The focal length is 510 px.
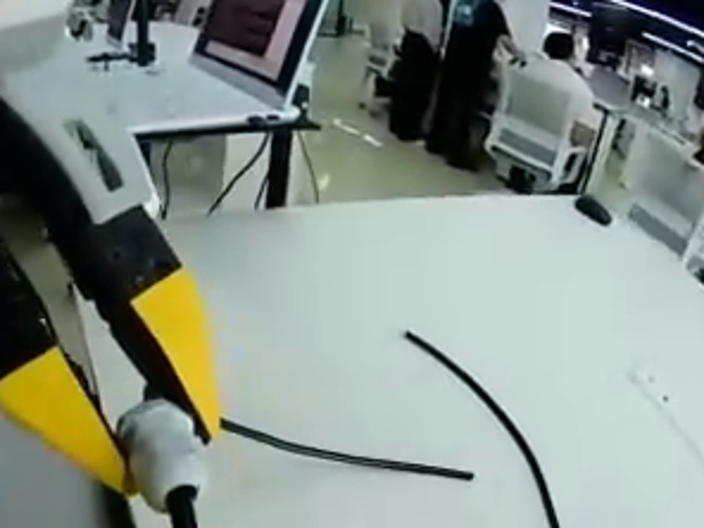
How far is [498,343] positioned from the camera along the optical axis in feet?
1.76

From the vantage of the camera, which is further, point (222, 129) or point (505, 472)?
point (222, 129)

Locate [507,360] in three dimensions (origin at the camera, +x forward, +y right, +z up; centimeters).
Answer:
(51.6, 17.1, -9.6)

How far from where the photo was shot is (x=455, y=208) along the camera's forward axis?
34.02 inches

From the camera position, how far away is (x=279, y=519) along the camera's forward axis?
297 millimetres

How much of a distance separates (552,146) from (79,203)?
2734 millimetres

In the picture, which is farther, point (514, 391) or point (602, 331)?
point (602, 331)

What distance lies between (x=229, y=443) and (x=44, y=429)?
0.26 meters

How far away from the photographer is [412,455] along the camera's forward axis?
375 mm

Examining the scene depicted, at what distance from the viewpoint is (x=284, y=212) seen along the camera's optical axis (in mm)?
693

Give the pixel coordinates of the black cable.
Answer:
[186,519]

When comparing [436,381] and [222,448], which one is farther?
[436,381]

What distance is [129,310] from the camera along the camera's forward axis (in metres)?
0.13

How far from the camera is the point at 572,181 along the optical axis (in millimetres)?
2761

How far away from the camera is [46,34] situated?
11.1 cm

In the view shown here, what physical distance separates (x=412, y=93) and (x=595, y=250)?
3.17m

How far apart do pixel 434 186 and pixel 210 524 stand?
299.4 centimetres

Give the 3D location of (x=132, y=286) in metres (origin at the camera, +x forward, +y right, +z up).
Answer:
(0.127, -0.059, -0.006)
